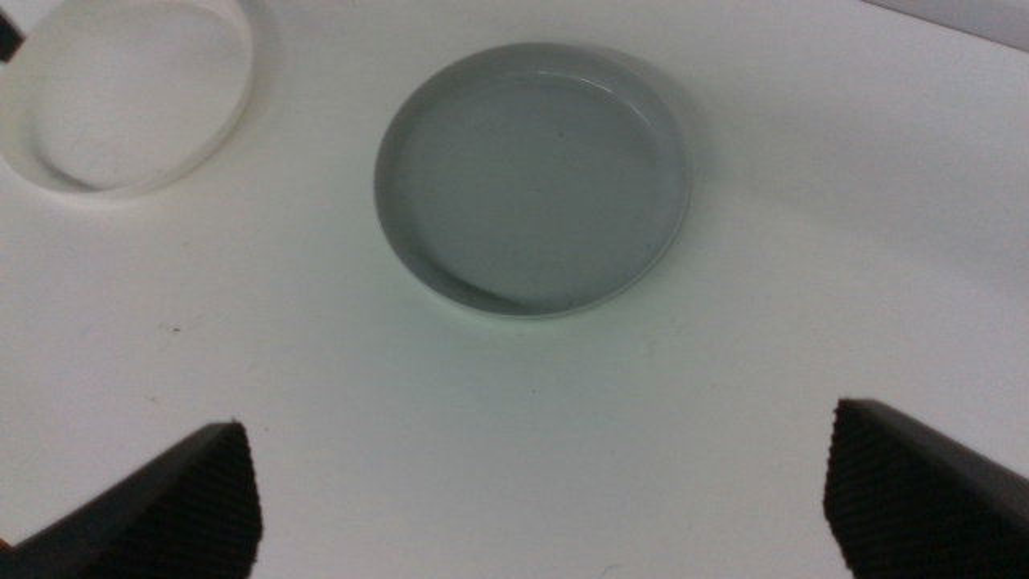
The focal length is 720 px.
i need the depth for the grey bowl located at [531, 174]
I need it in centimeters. about 44.8 centimeters
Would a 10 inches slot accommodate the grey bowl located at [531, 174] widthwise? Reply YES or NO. YES
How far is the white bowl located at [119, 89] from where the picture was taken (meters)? about 0.504 meters
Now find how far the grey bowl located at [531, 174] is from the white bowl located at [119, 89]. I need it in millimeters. about 295 millimeters
